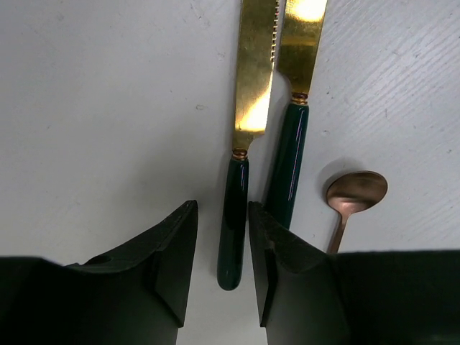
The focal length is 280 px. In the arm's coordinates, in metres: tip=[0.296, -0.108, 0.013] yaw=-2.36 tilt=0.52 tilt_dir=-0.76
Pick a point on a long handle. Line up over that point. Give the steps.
Long handle: pixel (235, 203)
Where the gripper would land: (221, 207)
Error right in the picture ~ 0.008 m
Error up in the picture ~ 0.005 m
Picture right, in the arm's axes = (cos(yaw), sin(yaw)) = (cos(-2.36), sin(-2.36)) = (-0.710, -0.704)
Picture up, in the arm's axes = (-sin(yaw), cos(yaw)) = (0.704, -0.710)
Move = error right * picture right + error up * picture up = 0.008 * (-0.710, -0.704) + 0.005 * (0.704, -0.710) = (-0.002, -0.009) m
Target = tip + move = (0.296, -0.108) + (-0.002, -0.009) = (0.294, -0.117) m
Distance to move = sqrt((-0.002)**2 + (-0.009)**2) = 0.009 m
Lined up before moving (within 0.02 m)? 0.009 < 0.02, so yes
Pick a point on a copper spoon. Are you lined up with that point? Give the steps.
Copper spoon: pixel (355, 192)
Where the gripper would land: (221, 207)
Error right in the picture ~ 0.069 m
Error up in the picture ~ 0.010 m
Picture right, in the arm's axes = (cos(yaw), sin(yaw)) = (cos(-2.36), sin(-2.36)) = (-0.710, -0.704)
Picture up, in the arm's axes = (-sin(yaw), cos(yaw)) = (0.704, -0.710)
Move = error right * picture right + error up * picture up = 0.069 * (-0.710, -0.704) + 0.010 * (0.704, -0.710) = (-0.042, -0.056) m
Target = tip + move = (0.296, -0.108) + (-0.042, -0.056) = (0.254, -0.164) m
Distance to move = sqrt((-0.042)**2 + (-0.056)**2) = 0.070 m
Lined up (within 0.02 m)? 0.070 >= 0.02, so no
